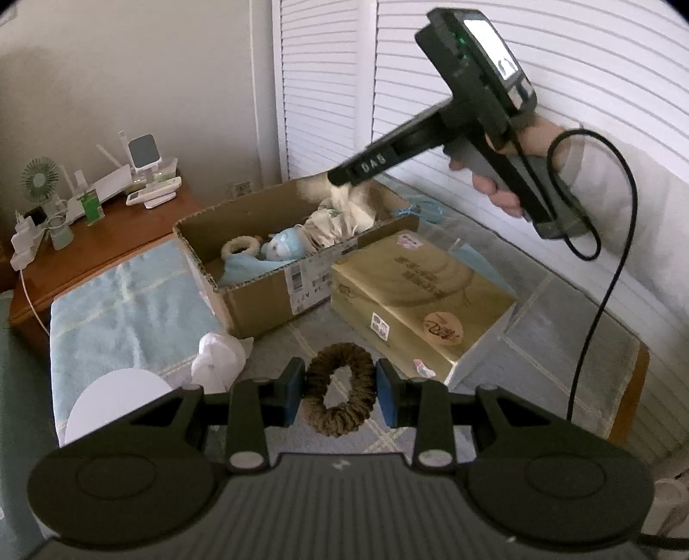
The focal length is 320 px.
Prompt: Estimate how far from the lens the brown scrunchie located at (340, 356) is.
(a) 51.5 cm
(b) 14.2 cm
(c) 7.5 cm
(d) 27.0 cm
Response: (b)

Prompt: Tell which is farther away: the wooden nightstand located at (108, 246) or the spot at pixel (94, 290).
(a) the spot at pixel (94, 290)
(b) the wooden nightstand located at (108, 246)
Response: (b)

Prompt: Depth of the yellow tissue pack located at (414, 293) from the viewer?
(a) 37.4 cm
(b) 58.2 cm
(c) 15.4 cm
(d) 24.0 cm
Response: (d)

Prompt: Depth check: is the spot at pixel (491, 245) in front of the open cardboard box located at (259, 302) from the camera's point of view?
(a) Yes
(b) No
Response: (b)

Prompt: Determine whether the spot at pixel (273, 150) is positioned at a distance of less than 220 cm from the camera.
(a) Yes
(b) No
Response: (a)

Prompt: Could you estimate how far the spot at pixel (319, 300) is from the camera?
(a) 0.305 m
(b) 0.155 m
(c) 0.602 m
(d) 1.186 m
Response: (a)

